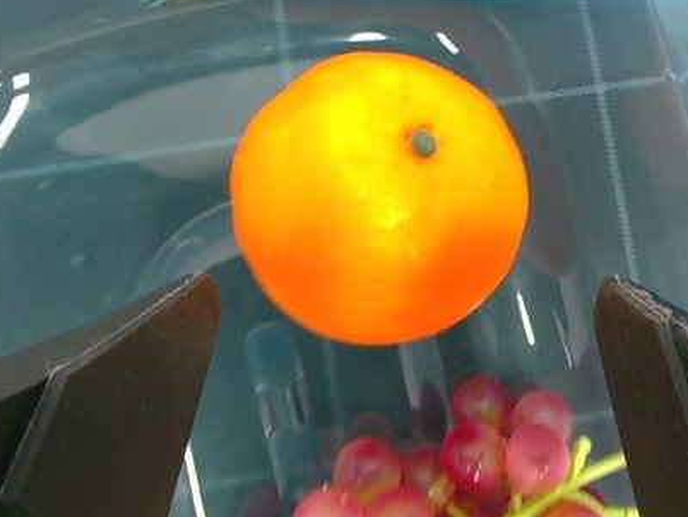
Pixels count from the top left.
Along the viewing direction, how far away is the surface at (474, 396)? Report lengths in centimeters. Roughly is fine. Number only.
20
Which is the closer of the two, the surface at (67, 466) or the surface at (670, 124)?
surface at (67, 466)
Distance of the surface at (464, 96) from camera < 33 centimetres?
Yes
